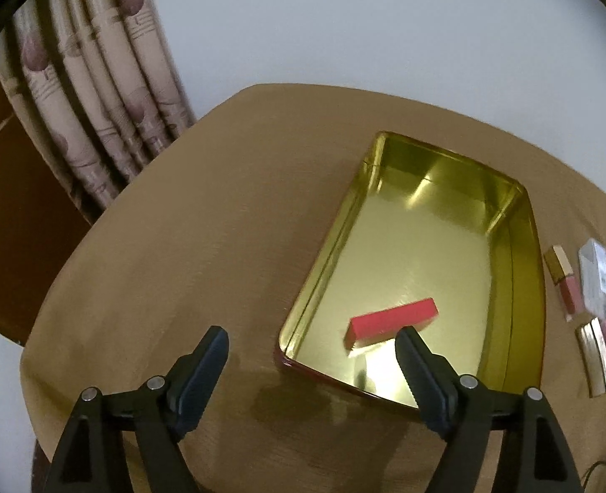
Estimate how far the table at (187, 248) lies from the gold tin at (518, 277) in the physical scene. [millimeters]
Answer: 314 mm
What is the distance between the camera and the gold tin at (518, 277), in millimeters?
Answer: 166 mm
Work out how far the table at (187, 248) is from the camera's viewpoint. [millimeters]
Answer: 243 mm
whats closer to the camera the spot at (399, 184) or the spot at (168, 282)
Answer: The spot at (168, 282)
